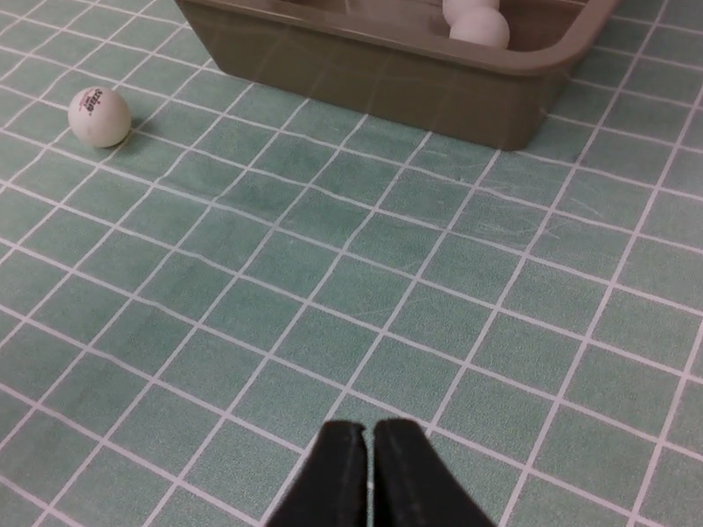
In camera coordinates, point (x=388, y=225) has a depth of 48.1 cm.
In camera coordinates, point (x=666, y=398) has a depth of 38.5 cm.
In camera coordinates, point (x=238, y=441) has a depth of 39.8 cm.
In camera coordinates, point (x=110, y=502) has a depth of 38.5 cm.
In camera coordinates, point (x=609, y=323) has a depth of 41.7 cm.
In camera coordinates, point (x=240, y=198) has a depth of 51.5 cm.
